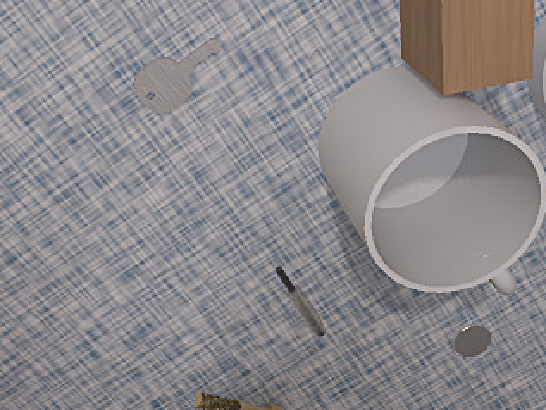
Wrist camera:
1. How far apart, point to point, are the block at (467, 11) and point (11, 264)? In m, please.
0.262 m
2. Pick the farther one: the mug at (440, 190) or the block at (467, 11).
The mug
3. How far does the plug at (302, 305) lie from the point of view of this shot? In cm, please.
47.0 cm
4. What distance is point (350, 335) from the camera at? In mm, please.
498 mm
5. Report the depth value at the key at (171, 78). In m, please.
0.398 m
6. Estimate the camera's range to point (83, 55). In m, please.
0.388 m
